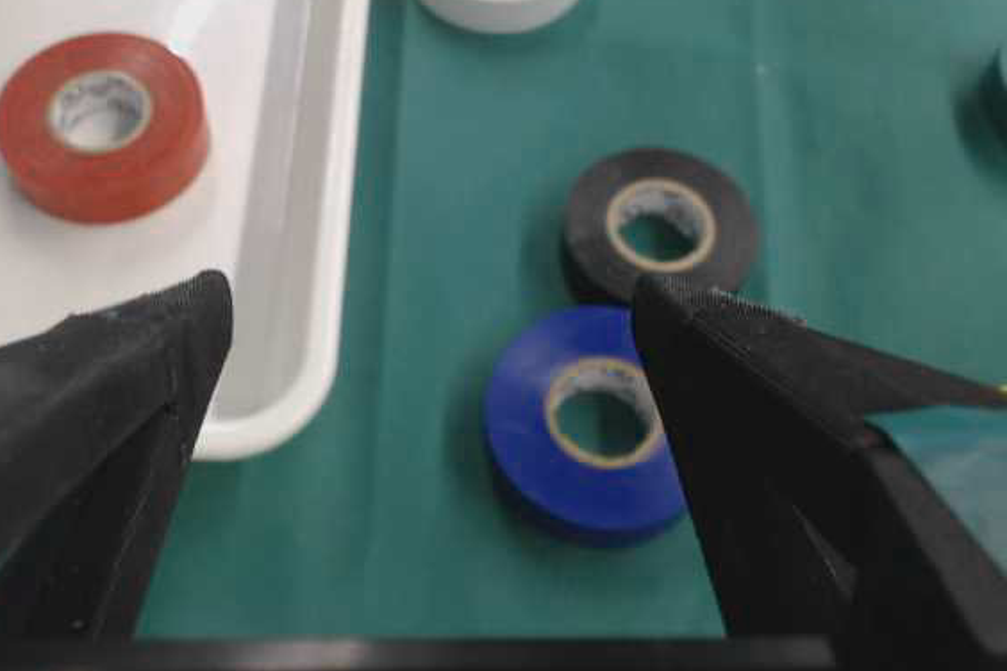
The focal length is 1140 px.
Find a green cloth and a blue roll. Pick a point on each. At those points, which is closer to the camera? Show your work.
Green cloth: at (790, 16), depth: about 46.8 cm
Blue roll: at (591, 498), depth: about 33.8 cm
Compare the depths: 33.8 < 46.8
Closer to the camera: blue roll
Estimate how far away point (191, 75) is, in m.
0.416
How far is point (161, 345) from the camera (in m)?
0.135
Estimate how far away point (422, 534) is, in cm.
35.3
